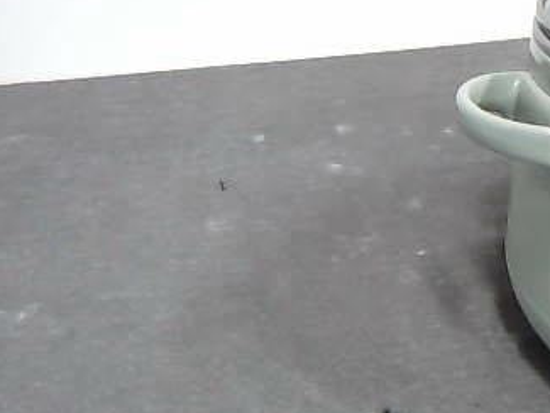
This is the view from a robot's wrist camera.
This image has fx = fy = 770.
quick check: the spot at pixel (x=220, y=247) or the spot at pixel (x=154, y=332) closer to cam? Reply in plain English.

Closer: the spot at pixel (x=154, y=332)

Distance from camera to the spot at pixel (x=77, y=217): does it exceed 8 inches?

Yep

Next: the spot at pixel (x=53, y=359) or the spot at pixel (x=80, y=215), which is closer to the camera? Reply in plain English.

the spot at pixel (x=53, y=359)

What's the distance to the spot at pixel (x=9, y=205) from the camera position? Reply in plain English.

It's roughly 20.8 inches from the lens.

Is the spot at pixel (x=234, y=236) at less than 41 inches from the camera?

Yep

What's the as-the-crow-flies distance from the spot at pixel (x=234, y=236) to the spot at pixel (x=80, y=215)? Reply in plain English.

Around 4.2 inches, point to point.

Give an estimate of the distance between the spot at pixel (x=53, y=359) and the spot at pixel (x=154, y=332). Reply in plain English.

My estimate is 1.8 inches.

